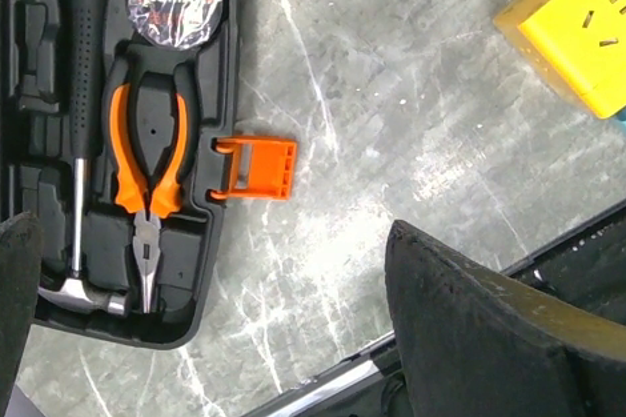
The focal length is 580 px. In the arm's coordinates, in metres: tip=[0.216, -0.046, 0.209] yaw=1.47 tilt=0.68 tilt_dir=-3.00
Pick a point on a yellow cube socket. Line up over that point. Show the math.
Yellow cube socket: pixel (609, 23)
Where the gripper would land: (292, 113)
Offset right in the picture ≈ 0.140 m
Offset up in the picture ≈ 0.054 m
Picture right, in the arm's axes = (cos(yaw), sin(yaw)) = (cos(1.47), sin(1.47)) = (0.101, 0.995)
Picture up, in the arm's axes = (-sin(yaw), cos(yaw)) = (-0.995, 0.101)
Move = offset right * picture right + offset up * picture up = 0.140 * (0.101, 0.995) + 0.054 * (-0.995, 0.101) = (-0.040, 0.145) m
Goal = tip + move = (0.216, -0.046) + (-0.040, 0.145) = (0.176, 0.099) m
Distance to move = sqrt((-0.040)^2 + 0.145^2) = 0.150 m
Lined up before moving (within 0.02 m)? 0.150 >= 0.02, so no
